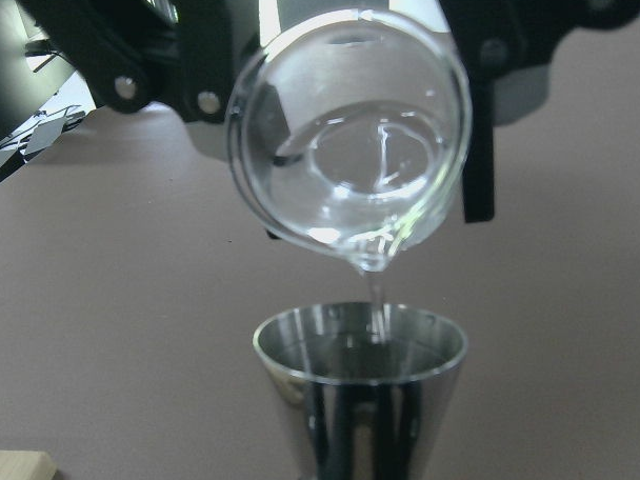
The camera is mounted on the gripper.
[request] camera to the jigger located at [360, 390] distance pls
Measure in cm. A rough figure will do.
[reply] roughly 9 centimeters
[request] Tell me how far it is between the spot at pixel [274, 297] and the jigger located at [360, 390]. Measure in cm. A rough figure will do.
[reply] roughly 29 centimeters
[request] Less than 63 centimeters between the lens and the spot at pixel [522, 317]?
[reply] yep
